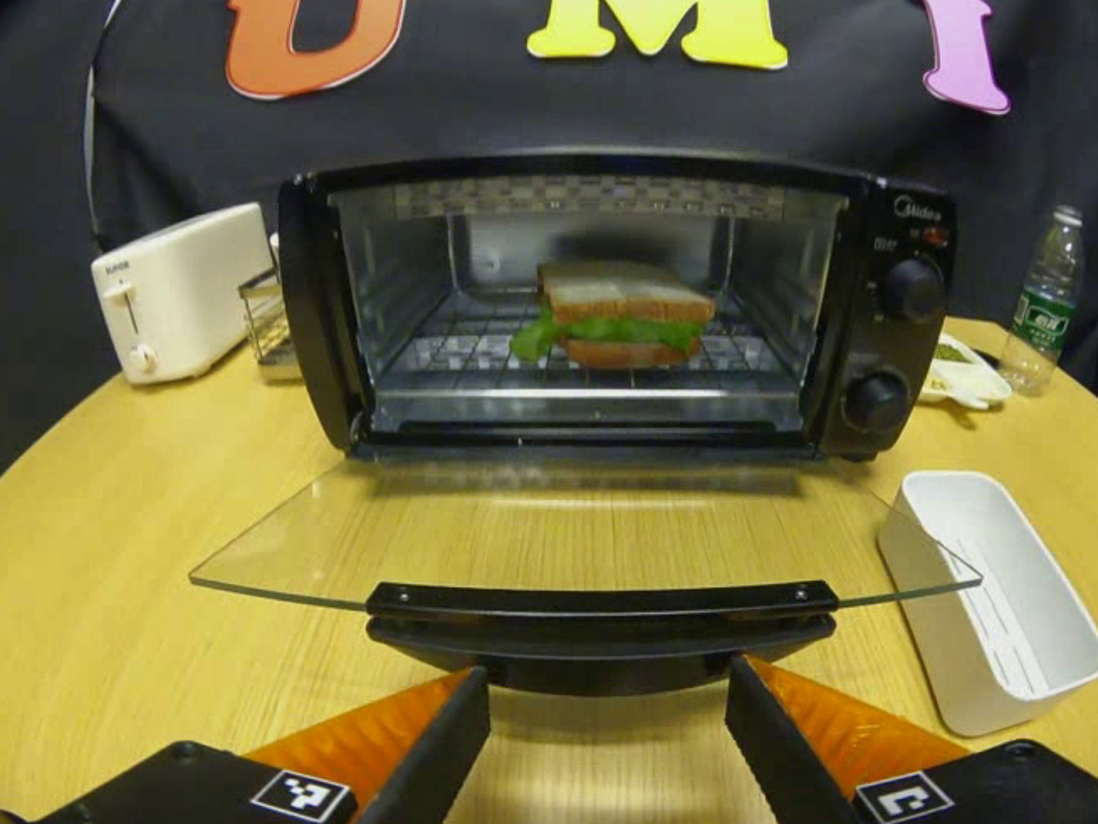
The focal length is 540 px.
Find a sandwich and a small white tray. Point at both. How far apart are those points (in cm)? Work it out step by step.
Sandwich: at (622, 316), depth ≈ 31.6 cm
Small white tray: at (1009, 643), depth ≈ 19.5 cm
Offset across the image ≈ 27.6 cm
Depth offset = 31.6 − 19.5 = 12.1 cm
Distance = √(offset across the image² + depth offset²) = √(27.6² + 12.1²) = 30.1 cm
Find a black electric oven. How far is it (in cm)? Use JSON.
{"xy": [420, 240], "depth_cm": 33.8}
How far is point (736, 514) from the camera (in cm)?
28.6
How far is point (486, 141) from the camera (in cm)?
53.6
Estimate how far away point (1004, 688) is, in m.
0.133
